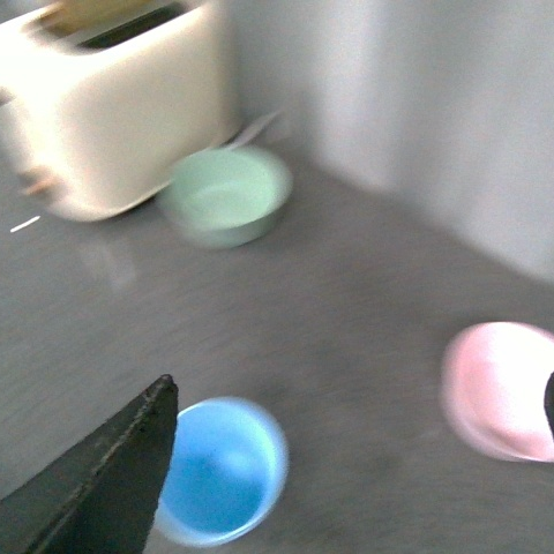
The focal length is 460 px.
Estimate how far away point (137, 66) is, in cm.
43.2
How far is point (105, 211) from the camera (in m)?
0.49
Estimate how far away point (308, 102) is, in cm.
51.6
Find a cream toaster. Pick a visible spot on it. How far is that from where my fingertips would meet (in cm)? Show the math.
Where the fingertips would meet: pixel (358, 385), depth ≈ 10.0 cm
Cream toaster: pixel (76, 147), depth ≈ 43.1 cm
Ahead = object depth - fingertip depth = 43.1 - 10.0 = 33.1 cm
Right of the fingertips ≈ -24.0 cm
Down from the fingertips ≈ -15.1 cm
Straight-line distance = √(ahead² + right² + down²) = √(33.1² + (-24.0)² + (-15.1)²) = 43.6 cm
